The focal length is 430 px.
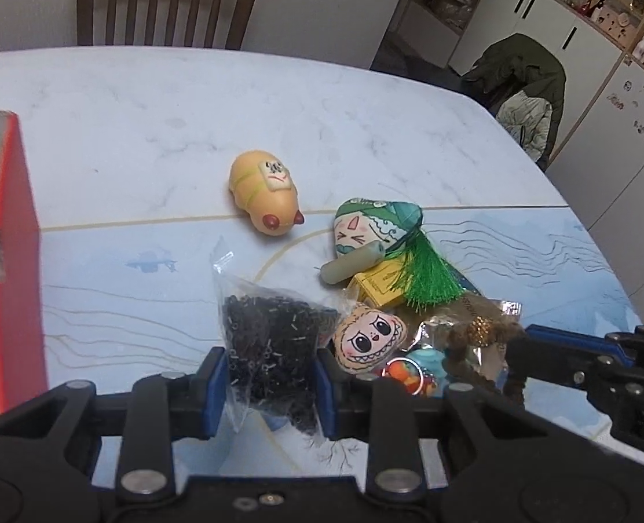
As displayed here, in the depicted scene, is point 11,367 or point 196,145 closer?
point 11,367

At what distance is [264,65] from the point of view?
52.3 cm

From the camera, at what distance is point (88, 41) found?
2.766 ft

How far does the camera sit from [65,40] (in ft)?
2.964

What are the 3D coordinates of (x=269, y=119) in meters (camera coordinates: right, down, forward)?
(-0.055, -0.154, 0.449)

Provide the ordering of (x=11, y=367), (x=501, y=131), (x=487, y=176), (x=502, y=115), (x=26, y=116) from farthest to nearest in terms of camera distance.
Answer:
(x=502, y=115) → (x=501, y=131) → (x=487, y=176) → (x=26, y=116) → (x=11, y=367)

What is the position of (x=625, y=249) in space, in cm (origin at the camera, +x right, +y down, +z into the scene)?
(146.0, -5.2, 169.0)

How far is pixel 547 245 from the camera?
0.495 metres

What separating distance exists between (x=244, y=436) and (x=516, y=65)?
5.483ft

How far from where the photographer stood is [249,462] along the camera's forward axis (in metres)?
0.232

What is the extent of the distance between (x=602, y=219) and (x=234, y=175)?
2070 mm

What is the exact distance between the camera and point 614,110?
163.5 cm

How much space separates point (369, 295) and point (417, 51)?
2.922m

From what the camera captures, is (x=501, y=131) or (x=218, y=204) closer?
(x=218, y=204)

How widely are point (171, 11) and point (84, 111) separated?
0.744 meters

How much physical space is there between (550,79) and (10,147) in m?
1.538

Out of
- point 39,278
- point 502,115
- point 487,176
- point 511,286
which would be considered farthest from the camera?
point 502,115

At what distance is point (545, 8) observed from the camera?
5.949 feet

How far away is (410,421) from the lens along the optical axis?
8.3 centimetres

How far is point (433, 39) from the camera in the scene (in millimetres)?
2580

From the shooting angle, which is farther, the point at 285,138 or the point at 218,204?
the point at 285,138

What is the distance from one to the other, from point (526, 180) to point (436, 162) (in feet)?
0.580

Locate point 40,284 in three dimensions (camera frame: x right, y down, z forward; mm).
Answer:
(-189, 16, 247)
